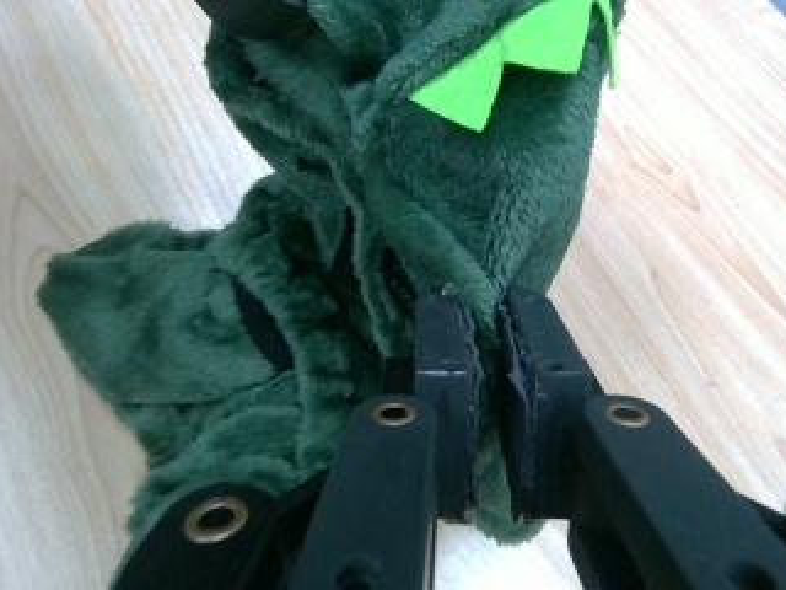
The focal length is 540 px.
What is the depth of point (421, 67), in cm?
8.9
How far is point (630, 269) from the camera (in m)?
0.255
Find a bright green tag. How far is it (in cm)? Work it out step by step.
Pixel: (536, 43)
Opposite edges: (416, 100), (613, 30)
Apparent span = sqrt((613 - 416)^2 + (100 - 30)^2) = 209 px
Physical span ≈ 3.5 cm
Distance from the camera = focal length * physical span / apparent span = 540 * 3.5 / 209 = 9.0 cm
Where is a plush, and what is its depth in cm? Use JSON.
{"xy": [229, 325], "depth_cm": 18.3}
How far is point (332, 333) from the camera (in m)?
0.189
